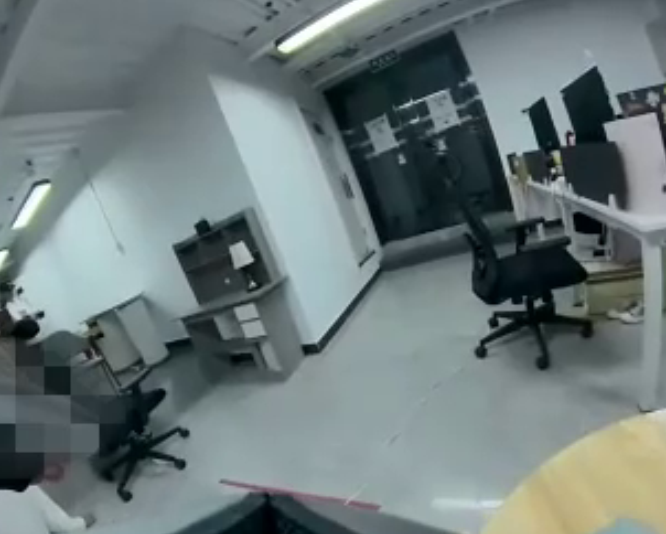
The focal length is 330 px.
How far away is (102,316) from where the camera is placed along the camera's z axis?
307.2cm

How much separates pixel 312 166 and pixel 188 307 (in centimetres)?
193.1

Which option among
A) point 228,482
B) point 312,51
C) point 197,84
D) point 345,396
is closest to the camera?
point 228,482

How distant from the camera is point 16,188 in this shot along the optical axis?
2.851 meters

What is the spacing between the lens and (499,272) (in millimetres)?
1711

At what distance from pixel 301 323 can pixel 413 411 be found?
1.296 meters

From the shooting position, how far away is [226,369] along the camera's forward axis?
9.704ft

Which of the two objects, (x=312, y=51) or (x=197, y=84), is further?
(x=312, y=51)

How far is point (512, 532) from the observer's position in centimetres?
28.0

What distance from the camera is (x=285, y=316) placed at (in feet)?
8.447

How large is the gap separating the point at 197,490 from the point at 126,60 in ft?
10.614

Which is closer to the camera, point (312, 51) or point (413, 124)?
point (312, 51)

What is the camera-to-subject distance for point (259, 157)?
269.0 centimetres

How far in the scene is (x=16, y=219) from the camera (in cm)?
287.3

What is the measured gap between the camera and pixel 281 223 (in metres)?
2.713

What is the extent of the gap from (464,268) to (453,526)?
2.999 metres

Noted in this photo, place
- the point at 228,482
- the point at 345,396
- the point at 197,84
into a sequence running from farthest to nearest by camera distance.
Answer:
the point at 197,84 → the point at 345,396 → the point at 228,482

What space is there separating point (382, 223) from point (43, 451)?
4909 mm

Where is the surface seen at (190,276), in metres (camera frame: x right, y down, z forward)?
(-1.284, 0.062, 2.856)

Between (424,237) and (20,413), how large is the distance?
4852 mm

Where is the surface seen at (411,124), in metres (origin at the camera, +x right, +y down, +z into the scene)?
(1.060, -1.891, 4.451)

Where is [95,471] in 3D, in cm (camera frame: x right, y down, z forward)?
(-169.1, 144.4, 171.8)
